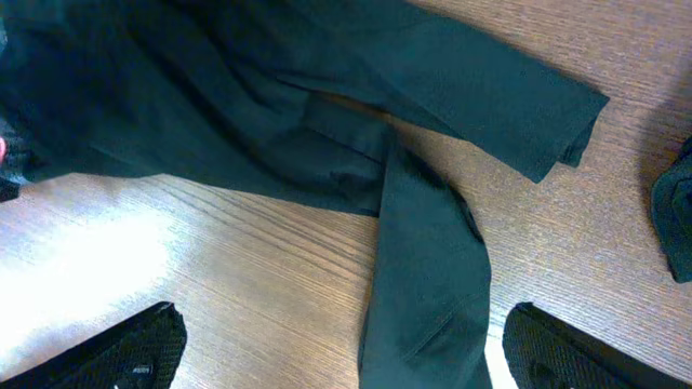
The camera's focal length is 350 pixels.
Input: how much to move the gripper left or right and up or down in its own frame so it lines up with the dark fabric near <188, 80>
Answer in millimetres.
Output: Left 148 mm; up 31 mm.
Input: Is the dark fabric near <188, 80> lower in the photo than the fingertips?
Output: No.
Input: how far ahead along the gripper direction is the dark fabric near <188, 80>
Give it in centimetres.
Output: Approximately 27.2 cm.
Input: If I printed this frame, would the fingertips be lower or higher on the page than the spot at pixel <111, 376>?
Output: Higher.
